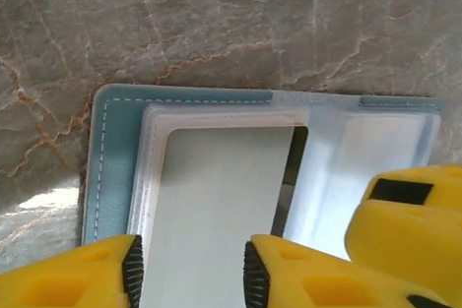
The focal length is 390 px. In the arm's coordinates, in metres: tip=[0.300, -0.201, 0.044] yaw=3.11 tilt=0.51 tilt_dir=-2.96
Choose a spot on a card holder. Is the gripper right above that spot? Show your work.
Card holder: at (112, 167)
Where the gripper would land: (157, 207)
Gap right in the picture ~ -0.010 m
Gap up in the picture ~ 0.014 m
Picture right, in the arm's axes = (cos(yaw), sin(yaw)) = (cos(3.11), sin(3.11)) = (-1.000, 0.032)
Picture up, in the arm's axes = (-sin(yaw), cos(yaw)) = (-0.032, -1.000)
Move = gap right * picture right + gap up * picture up = -0.010 * (-1.000, 0.032) + 0.014 * (-0.032, -1.000) = (0.010, -0.014) m
Target = tip + move = (0.300, -0.201) + (0.010, -0.014) = (0.310, -0.215) m
Length of the move = sqrt(0.010**2 + (-0.014)**2) = 0.017 m
Lined up (within 0.02 m)? 0.017 < 0.02, so yes
